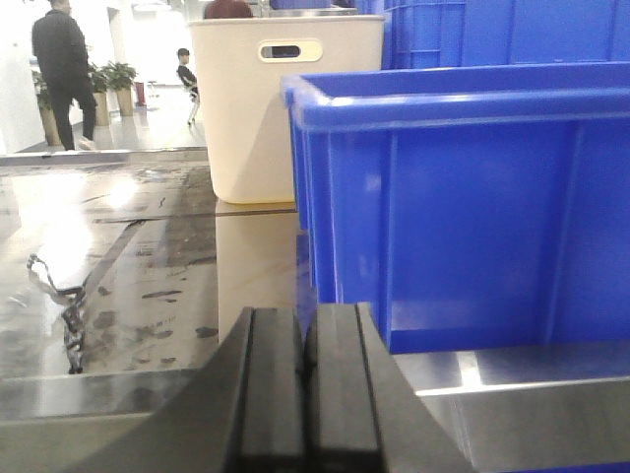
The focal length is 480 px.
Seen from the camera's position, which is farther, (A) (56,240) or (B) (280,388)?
(A) (56,240)

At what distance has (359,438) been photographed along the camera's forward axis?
0.234 ft

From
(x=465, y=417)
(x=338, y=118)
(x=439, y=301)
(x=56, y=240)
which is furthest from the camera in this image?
(x=56, y=240)

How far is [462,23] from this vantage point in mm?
620

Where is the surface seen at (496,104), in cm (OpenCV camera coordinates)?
(9.7, -5.5, 24.8)

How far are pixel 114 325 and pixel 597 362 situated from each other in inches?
12.80

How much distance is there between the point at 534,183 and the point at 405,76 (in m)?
0.328

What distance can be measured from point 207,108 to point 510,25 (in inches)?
15.79

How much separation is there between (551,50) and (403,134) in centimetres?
50.1

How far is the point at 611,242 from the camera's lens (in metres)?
0.288

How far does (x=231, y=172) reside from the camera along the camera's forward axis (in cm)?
63.5

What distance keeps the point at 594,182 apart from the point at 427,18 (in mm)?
409

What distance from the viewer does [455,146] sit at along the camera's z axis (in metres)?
0.264

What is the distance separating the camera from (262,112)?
0.602 meters

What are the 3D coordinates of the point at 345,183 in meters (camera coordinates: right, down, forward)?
(0.022, -0.017, 0.272)

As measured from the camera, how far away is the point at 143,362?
324mm

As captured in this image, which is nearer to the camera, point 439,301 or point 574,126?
point 574,126

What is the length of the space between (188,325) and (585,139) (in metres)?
0.288

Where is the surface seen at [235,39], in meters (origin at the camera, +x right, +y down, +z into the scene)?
(-0.081, -0.203, 0.569)

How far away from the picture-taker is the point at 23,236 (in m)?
0.571

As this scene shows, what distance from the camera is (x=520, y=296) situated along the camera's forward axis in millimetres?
295

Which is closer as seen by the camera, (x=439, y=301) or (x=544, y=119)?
(x=544, y=119)

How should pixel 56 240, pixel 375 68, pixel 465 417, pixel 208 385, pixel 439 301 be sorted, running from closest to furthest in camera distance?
1. pixel 208 385
2. pixel 465 417
3. pixel 439 301
4. pixel 56 240
5. pixel 375 68
